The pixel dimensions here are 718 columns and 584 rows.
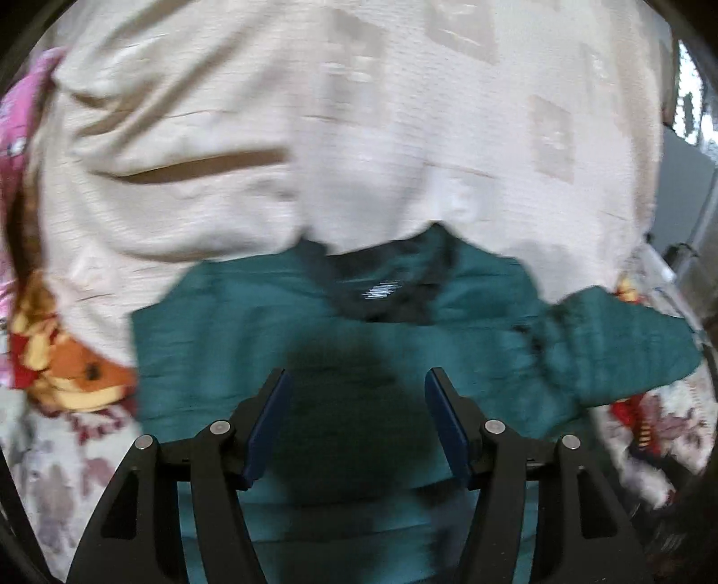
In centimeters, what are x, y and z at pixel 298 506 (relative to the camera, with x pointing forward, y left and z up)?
(15.3, 4.3, -14.5)

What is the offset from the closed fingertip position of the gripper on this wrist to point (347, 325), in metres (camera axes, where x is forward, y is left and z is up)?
(0.120, 0.011, 0.013)

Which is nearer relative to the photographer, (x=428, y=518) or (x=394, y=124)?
(x=428, y=518)

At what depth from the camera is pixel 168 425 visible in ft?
0.550

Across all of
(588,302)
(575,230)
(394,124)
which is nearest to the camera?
(394,124)

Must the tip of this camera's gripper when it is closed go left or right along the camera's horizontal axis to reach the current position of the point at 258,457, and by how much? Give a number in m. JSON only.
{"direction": "left", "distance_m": 0.031}

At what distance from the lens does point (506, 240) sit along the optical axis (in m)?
0.335

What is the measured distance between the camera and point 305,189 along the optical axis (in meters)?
0.249

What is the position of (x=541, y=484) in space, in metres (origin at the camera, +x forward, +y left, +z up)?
(0.059, -0.058, -0.059)

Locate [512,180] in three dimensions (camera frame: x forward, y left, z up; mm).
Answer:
(310, -208, 165)

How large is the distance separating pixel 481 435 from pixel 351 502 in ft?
0.456

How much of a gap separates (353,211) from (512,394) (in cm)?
25.7

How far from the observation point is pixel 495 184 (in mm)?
314

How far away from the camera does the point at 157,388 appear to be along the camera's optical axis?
0.180 metres

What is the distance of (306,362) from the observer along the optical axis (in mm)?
221

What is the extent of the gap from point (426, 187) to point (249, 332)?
24.8cm

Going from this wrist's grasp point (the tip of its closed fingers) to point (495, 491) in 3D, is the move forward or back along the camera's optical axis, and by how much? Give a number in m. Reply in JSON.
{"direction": "back", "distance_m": 0.080}

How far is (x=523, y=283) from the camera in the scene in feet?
1.046

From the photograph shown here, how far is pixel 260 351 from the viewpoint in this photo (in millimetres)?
221

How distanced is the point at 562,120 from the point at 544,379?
0.391 meters

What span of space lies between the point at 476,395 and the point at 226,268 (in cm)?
28.4

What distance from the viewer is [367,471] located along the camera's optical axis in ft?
0.560

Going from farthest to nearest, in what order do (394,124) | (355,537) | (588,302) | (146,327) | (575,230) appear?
(575,230)
(588,302)
(394,124)
(146,327)
(355,537)

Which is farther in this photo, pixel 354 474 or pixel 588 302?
pixel 588 302

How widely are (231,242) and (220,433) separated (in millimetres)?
238

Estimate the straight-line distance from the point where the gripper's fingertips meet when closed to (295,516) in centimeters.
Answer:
12.7

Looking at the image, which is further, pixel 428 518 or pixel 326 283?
pixel 326 283
